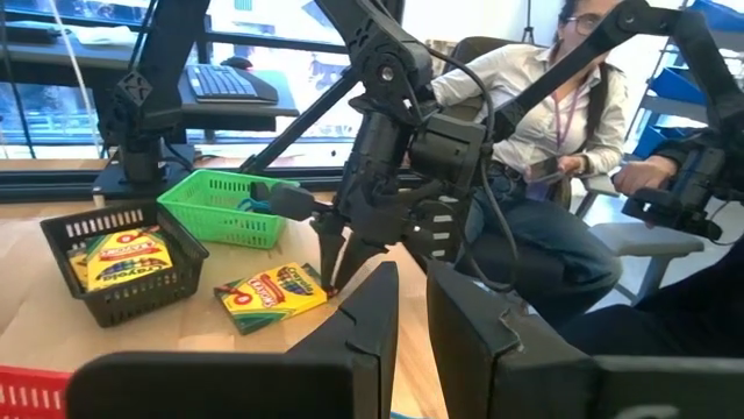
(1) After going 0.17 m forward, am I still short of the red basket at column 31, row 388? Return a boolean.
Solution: False
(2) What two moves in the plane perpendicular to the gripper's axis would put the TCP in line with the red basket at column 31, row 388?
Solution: 23.1 cm left; 13.2 cm down
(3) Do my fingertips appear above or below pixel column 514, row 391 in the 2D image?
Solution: Above
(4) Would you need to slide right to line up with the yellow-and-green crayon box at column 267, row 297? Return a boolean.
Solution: False
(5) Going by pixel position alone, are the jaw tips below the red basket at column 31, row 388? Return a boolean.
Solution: False
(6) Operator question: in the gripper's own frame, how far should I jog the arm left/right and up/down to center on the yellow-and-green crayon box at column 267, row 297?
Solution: 12.3 cm left; 16.1 cm down
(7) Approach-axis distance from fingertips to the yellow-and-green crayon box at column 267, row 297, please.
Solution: 24.1 cm
